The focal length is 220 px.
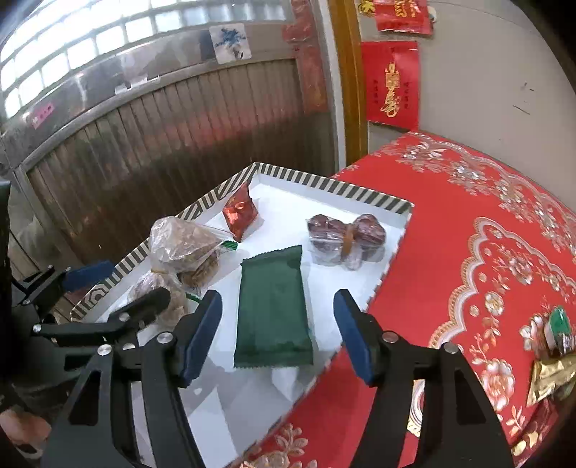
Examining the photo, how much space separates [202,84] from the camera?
31.9 cm

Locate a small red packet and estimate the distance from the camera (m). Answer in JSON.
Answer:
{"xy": [240, 212], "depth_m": 0.243}

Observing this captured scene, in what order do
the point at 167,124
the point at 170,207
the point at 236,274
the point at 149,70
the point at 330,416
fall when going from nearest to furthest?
1. the point at 330,416
2. the point at 236,274
3. the point at 149,70
4. the point at 167,124
5. the point at 170,207

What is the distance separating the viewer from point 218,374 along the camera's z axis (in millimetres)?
142

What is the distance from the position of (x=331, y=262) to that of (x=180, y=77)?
1.234ft

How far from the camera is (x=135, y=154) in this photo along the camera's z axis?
308 mm

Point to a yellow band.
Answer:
(159, 271)

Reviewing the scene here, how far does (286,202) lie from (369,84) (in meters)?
0.51

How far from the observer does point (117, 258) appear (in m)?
0.36

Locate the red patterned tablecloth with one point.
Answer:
(468,252)

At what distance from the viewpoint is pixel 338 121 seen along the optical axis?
558mm

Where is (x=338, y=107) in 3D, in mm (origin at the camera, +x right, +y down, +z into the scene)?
(173, -360, 528)

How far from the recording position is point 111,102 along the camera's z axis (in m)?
0.23

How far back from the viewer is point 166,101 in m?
0.30

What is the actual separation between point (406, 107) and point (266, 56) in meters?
0.37

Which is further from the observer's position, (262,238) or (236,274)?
(262,238)

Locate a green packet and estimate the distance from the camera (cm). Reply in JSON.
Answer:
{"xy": [274, 306], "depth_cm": 14.8}

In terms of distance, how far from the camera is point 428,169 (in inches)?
11.91

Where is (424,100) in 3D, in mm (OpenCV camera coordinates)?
(384, -350, 397)

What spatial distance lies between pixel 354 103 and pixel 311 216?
0.48 meters

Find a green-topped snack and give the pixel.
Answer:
(556,328)

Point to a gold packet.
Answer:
[551, 374]

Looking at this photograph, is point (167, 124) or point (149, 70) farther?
point (167, 124)
